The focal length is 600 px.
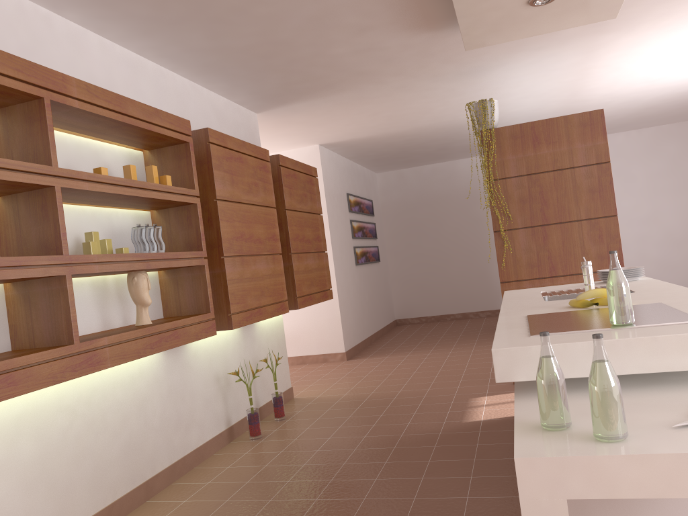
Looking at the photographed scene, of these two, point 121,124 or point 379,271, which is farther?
point 379,271

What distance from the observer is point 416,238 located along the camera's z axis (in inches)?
377

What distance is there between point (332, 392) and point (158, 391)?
2139 millimetres

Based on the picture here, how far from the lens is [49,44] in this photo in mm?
2857

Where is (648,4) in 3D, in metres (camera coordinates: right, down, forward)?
(1.94, -1.62, 3.80)

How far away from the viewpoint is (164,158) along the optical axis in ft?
10.9

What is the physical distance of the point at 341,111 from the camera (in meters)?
5.48

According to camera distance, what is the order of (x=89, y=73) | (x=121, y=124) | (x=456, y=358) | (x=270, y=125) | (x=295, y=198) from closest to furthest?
(x=121, y=124)
(x=89, y=73)
(x=295, y=198)
(x=270, y=125)
(x=456, y=358)

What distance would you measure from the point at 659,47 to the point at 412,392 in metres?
3.40

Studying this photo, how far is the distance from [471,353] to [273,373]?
2602 millimetres

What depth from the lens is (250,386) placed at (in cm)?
405

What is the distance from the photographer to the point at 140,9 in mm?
2989

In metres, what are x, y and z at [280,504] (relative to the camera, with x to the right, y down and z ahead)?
(-0.30, 1.18, 2.84)

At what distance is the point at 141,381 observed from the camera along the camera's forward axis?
3.21m

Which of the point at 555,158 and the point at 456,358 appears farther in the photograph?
the point at 456,358

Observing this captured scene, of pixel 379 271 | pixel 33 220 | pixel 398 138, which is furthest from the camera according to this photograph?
pixel 379 271

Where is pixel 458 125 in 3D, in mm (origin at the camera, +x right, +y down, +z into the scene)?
(1300, -1506, 6760)

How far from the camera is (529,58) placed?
182 inches

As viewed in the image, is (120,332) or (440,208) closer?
(120,332)

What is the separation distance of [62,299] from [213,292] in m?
1.29

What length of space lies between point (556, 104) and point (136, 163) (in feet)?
15.5

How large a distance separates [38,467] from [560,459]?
7.13ft

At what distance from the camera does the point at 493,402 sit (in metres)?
4.19
